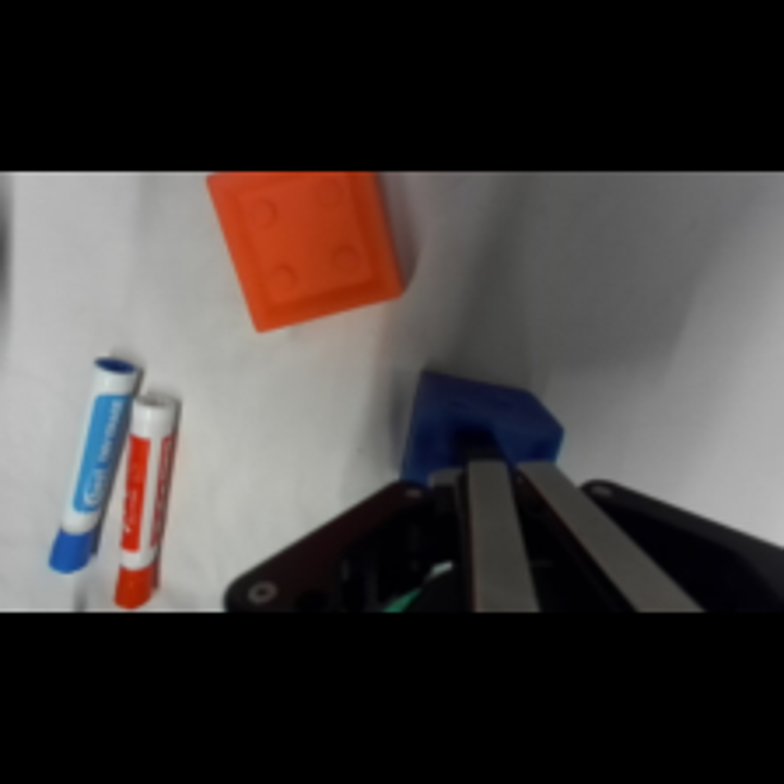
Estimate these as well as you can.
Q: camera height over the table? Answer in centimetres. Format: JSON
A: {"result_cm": 18.9}
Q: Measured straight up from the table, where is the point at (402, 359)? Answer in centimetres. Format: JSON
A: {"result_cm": 0.0}
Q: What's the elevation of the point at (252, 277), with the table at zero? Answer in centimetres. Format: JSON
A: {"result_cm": 4.8}
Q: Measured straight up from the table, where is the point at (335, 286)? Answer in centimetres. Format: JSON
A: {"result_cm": 4.8}
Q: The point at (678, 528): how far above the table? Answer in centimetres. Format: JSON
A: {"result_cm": 10.1}
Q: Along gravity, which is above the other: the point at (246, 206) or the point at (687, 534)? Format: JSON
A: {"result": "point at (687, 534)"}
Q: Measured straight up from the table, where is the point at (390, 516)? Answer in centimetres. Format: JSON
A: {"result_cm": 9.9}
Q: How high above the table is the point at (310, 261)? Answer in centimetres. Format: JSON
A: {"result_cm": 4.8}
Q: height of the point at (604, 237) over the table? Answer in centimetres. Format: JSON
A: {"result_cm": 0.0}
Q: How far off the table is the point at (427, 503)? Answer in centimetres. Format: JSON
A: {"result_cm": 9.1}
